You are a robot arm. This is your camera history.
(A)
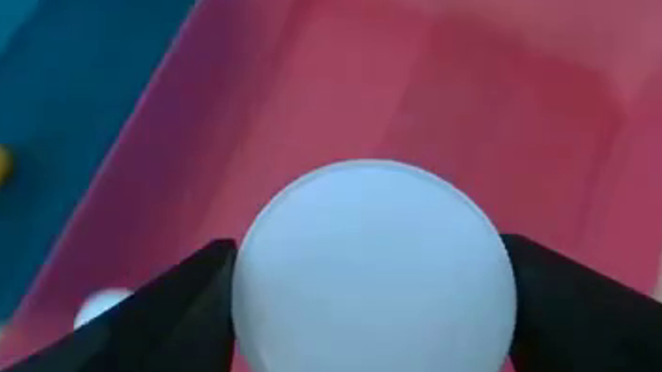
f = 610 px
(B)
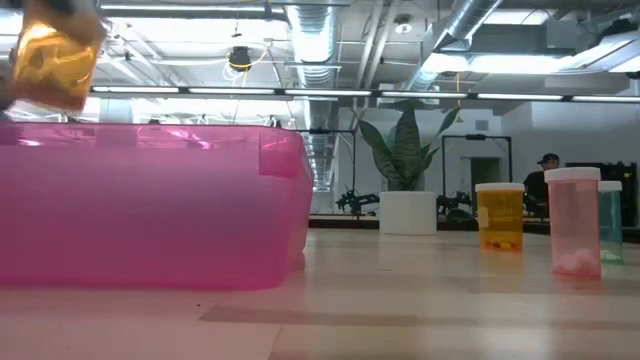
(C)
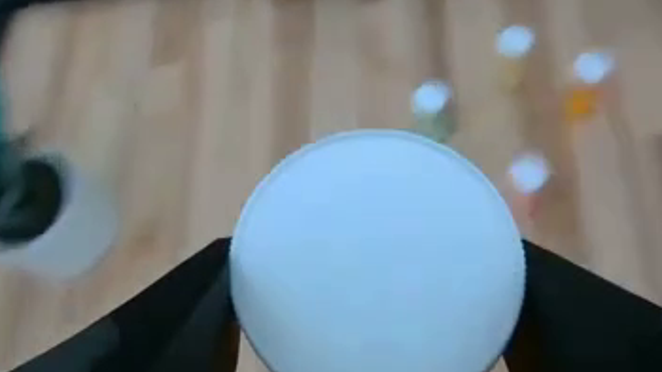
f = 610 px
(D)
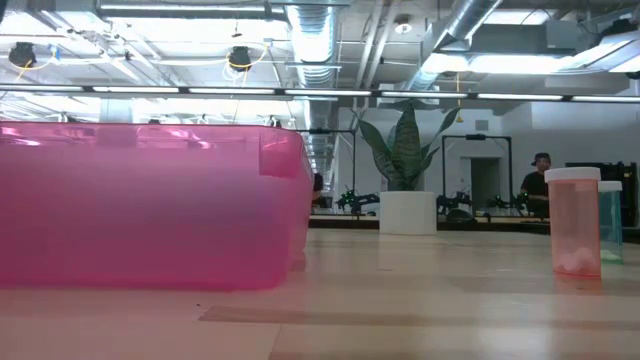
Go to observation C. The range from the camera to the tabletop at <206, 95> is 23 inches.
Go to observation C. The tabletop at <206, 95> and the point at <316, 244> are 21 inches apart.
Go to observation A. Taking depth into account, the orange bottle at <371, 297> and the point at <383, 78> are 8 inches apart.
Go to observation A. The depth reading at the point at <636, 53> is 11 inches.
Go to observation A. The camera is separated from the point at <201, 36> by 9 inches.
